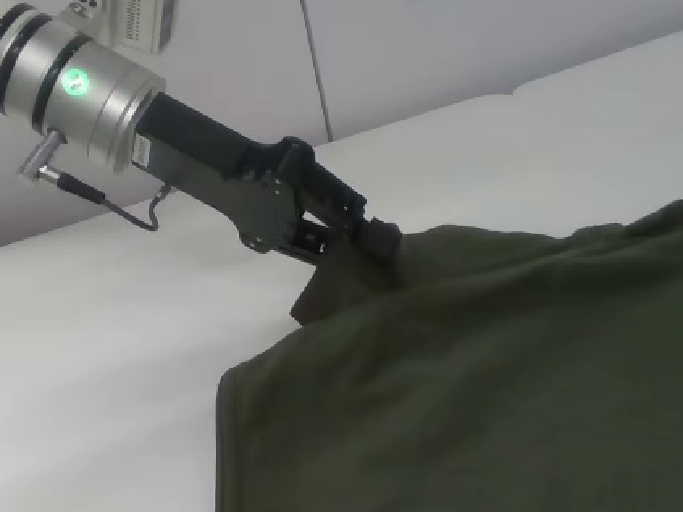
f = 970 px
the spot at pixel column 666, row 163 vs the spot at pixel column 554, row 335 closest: The spot at pixel column 554, row 335
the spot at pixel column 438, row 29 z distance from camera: 87.4cm
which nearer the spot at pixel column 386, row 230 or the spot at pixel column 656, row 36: The spot at pixel column 386, row 230
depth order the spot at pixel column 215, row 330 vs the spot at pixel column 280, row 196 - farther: The spot at pixel column 215, row 330
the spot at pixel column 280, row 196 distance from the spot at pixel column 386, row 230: 8.4cm
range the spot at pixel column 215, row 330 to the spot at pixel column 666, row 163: 32.6cm
